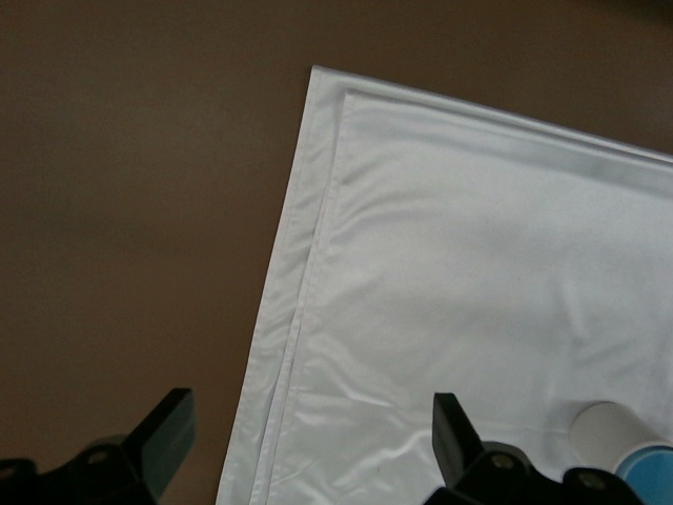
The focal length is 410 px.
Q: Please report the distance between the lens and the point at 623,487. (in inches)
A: 3.8
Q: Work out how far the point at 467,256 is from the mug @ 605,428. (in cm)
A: 25.7
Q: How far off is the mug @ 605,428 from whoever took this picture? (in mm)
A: 469
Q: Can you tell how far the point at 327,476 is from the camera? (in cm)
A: 51.9
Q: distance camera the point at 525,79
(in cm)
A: 43.4
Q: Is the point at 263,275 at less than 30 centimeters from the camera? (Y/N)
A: N
